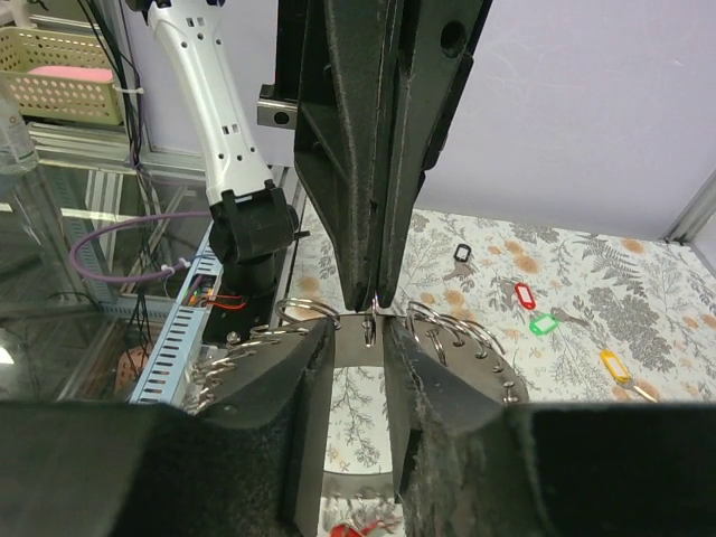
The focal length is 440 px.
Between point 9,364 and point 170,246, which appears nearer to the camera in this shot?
point 9,364

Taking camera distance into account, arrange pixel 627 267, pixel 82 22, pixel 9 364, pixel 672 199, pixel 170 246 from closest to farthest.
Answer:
pixel 9 364, pixel 170 246, pixel 627 267, pixel 672 199, pixel 82 22

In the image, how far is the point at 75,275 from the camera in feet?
1.803

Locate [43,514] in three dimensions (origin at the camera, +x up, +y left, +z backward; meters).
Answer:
(-0.016, 0.022, -0.030)

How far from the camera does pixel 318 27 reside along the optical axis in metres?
0.140

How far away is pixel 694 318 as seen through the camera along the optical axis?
65.6 centimetres

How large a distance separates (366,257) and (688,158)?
34.14 inches

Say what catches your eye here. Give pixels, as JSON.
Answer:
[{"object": "keyring", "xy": [525, 297]}]

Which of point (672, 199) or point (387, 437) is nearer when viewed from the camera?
point (387, 437)

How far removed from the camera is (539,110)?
70.6 cm

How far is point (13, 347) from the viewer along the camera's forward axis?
1.518ft

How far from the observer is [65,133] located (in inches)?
30.43

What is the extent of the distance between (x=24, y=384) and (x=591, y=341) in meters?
0.669

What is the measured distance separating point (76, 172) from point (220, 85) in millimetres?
426

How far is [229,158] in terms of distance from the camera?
440 millimetres

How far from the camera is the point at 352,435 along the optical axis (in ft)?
1.463

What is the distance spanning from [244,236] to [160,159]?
410mm

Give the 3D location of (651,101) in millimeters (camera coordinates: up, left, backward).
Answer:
(274, -461, -688)
